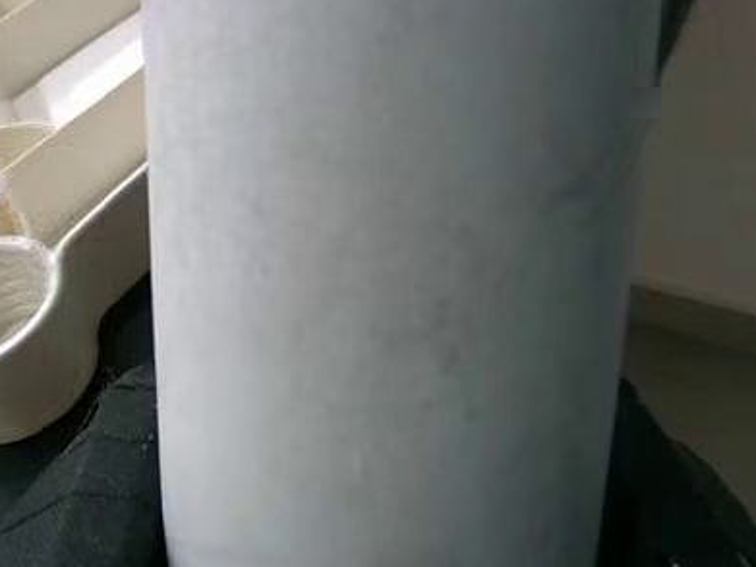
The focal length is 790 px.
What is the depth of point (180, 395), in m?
0.060
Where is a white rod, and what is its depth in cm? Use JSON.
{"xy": [403, 0], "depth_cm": 5.0}
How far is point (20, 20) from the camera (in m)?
0.367
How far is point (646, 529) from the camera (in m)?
0.062
